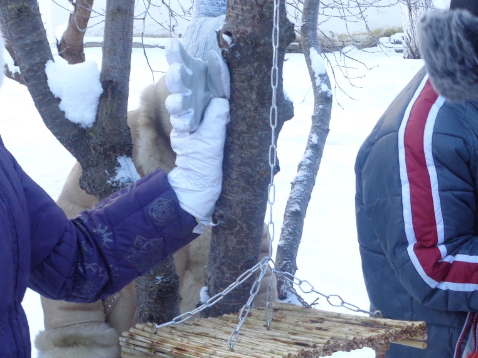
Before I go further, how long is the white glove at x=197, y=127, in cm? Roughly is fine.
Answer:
23 centimeters
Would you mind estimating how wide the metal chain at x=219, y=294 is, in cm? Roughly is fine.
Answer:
1 centimeter
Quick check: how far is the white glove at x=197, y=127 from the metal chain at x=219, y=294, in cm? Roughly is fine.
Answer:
23 centimeters
